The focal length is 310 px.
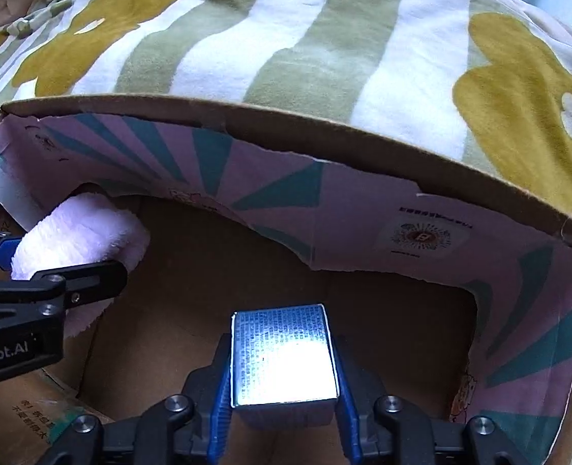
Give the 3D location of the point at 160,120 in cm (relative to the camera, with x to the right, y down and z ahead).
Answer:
(-4.5, -4.2, 10.3)

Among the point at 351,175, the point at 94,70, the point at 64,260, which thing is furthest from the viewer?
the point at 94,70

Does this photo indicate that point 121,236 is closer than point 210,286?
Yes

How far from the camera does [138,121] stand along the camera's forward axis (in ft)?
0.352

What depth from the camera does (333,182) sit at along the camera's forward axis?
0.093m

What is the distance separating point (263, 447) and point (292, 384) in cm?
8.9

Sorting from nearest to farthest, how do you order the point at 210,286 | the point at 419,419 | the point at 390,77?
the point at 419,419, the point at 210,286, the point at 390,77

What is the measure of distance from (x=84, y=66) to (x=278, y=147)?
293mm

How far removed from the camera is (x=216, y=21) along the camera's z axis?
0.827 ft

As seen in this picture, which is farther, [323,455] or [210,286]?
[210,286]

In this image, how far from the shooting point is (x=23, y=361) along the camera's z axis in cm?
6.2

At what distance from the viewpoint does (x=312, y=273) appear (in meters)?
0.164

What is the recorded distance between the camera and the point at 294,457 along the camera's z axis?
134 millimetres

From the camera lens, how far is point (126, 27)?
266mm

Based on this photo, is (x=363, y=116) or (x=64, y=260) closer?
(x=64, y=260)

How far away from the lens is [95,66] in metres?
0.234

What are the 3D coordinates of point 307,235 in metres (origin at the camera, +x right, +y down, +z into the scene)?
(0.009, 0.001, 0.134)

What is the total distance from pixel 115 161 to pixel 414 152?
14.8 centimetres

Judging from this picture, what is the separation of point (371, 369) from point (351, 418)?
0.087m

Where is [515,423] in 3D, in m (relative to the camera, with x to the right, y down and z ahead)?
(0.083, 0.064, 0.072)

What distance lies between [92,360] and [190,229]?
0.112 m

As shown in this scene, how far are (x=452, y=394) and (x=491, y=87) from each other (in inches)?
8.56

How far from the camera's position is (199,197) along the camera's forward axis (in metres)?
0.159
